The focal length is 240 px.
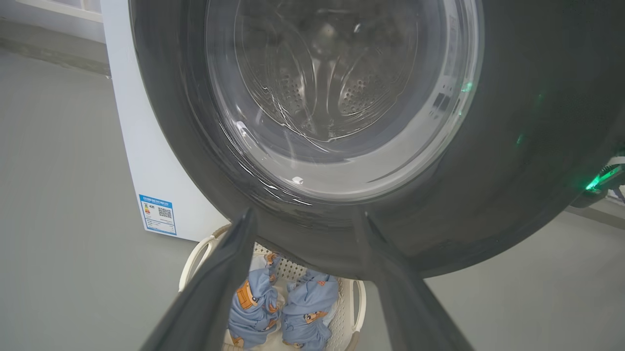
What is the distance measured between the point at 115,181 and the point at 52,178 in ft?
0.46

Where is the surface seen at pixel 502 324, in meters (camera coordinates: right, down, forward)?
(0.489, 0.398, 0.591)

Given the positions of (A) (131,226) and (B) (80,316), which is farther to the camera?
(A) (131,226)

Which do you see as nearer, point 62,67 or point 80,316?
point 80,316

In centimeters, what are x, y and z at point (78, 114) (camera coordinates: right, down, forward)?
(-79.7, -18.7, 79.6)

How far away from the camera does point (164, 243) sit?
533 mm

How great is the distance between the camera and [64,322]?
37.4 cm

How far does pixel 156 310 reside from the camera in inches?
16.84

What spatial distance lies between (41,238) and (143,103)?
1.309 ft

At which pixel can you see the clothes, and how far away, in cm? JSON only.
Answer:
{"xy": [254, 307], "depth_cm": 39.8}

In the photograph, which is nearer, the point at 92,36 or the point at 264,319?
the point at 264,319

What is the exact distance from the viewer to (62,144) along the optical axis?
26.47 inches

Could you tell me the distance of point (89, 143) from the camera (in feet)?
2.33

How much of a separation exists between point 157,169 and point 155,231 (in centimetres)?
18.7

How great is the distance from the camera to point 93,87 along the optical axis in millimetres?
948

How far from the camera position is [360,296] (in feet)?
1.31

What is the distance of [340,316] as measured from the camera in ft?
1.42

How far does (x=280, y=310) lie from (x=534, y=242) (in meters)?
1.04
